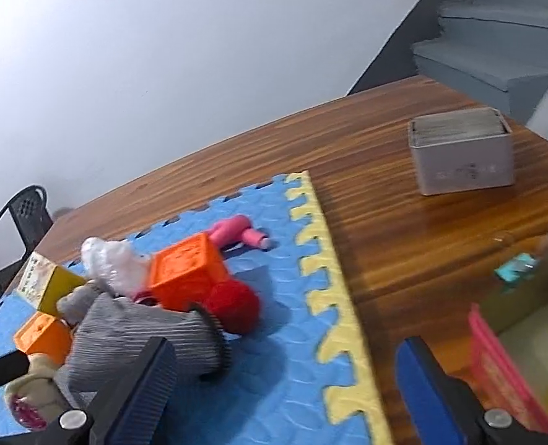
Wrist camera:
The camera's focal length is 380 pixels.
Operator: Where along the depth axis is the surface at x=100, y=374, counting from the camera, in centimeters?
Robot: 19
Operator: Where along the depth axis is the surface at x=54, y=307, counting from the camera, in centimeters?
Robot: 29
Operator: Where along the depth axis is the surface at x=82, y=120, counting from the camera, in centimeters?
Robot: 194
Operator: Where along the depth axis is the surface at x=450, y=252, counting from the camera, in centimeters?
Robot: 30
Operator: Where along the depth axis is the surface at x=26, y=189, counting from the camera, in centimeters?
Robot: 191
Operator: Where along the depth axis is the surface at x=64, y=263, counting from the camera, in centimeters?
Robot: 62
